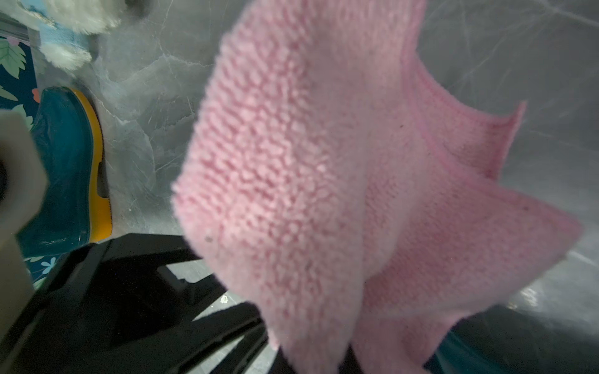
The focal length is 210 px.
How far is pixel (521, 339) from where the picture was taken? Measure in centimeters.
Maybe 12.8 centimeters.
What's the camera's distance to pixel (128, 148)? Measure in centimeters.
Pixel (128, 148) sits about 31.4 centimeters away.
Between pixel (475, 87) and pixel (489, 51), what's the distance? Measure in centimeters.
About 2.0 centimeters, straight-line.
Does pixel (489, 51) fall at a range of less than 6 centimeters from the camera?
no
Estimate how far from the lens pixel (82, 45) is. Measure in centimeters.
Roughly 31.2 centimeters.
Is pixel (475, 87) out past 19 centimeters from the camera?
no
